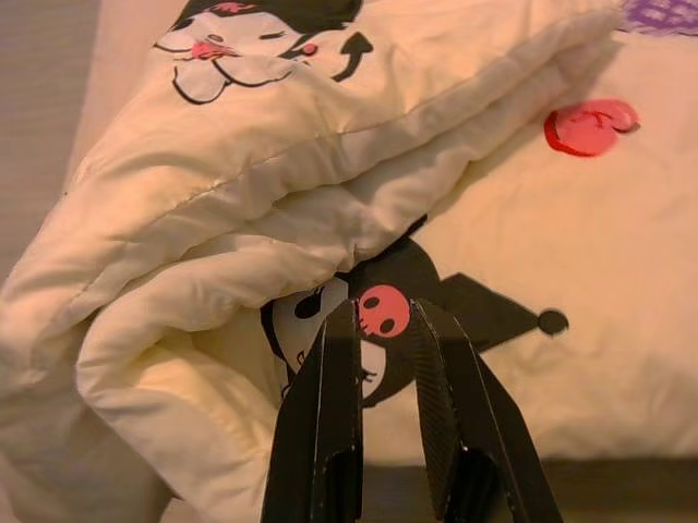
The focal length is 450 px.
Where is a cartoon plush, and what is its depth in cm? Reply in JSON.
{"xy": [243, 44], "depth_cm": 34.7}
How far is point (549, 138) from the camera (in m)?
0.38
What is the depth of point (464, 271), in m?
0.34
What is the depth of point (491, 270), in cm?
33.1
